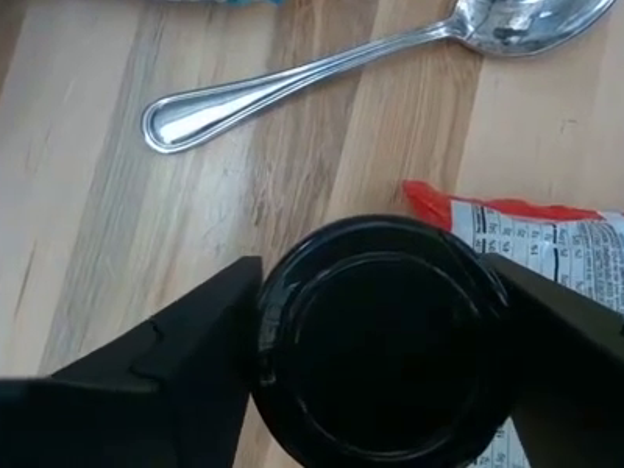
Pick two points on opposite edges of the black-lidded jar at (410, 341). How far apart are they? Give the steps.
Physical span ≈ 4.3 cm
Endpoints: (256, 341), (509, 341)
Span in the image = 509 - 256 = 253 px
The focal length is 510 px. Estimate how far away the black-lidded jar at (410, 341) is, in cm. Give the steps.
Distance from the camera = focal length · physical span / span in the image = 510 · 4.3 / 253 = 8.7 cm
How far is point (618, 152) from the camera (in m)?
0.192
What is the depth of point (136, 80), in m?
0.195
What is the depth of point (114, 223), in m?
0.190
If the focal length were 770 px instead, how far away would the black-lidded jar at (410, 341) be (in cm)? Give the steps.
Distance from the camera = focal length · physical span / span in the image = 770 · 4.3 / 253 = 13.1 cm
